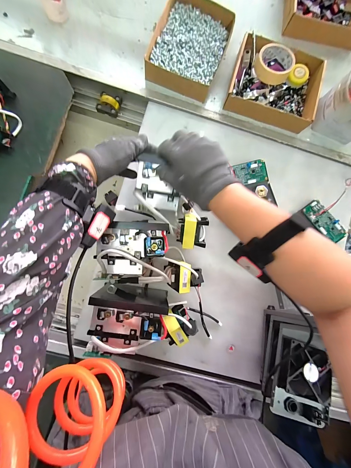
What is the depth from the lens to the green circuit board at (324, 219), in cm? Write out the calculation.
Opposite edges: (306, 204), (342, 240)
True size parallel to the image plane ≈ 12.1 cm
Apparent size = √((342 - 306)² + (240 - 204)²) = 51 px
Focal length ≈ 210 px
Depth = focal length · true size / apparent size = 210 · 12.1 / 51 = 49.8 cm
